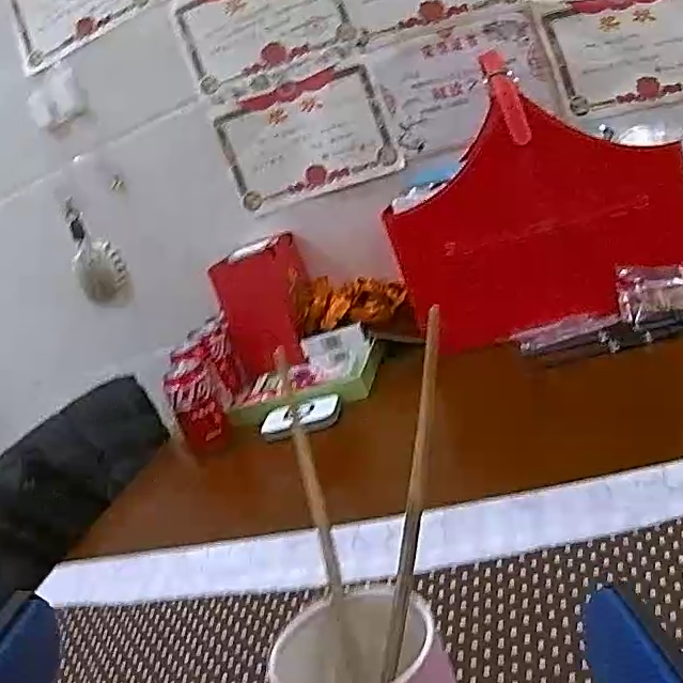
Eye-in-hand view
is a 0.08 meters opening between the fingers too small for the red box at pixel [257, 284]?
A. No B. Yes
B
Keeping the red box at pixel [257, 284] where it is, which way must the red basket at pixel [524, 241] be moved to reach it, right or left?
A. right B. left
B
